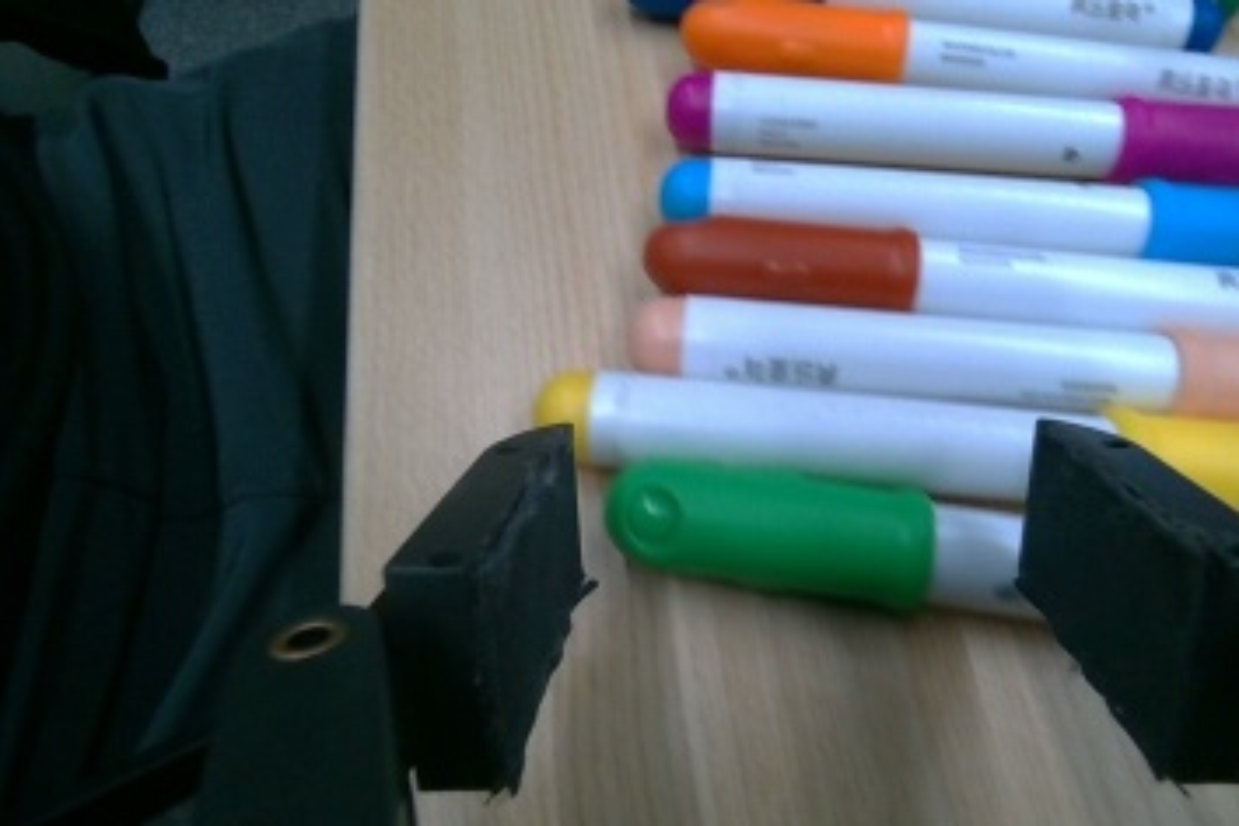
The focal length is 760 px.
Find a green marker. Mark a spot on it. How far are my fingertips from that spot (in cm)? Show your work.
Where the fingertips would meet: at (797, 464), depth ≈ 11.2 cm
Green marker: at (768, 530), depth ≈ 10.9 cm
Ahead = object depth − fingertip depth = 10.9 − 11.2 = -0.3 cm
Right of the fingertips ≈ -0.4 cm
Down from the fingertips ≈ 0.9 cm
Straight-line distance = √(ahead² + right² + down²) = √((-0.3)² + (-0.4)² + 0.9²) = 1.0 cm
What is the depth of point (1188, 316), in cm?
12.9
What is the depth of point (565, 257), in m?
0.15
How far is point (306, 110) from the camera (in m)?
0.26
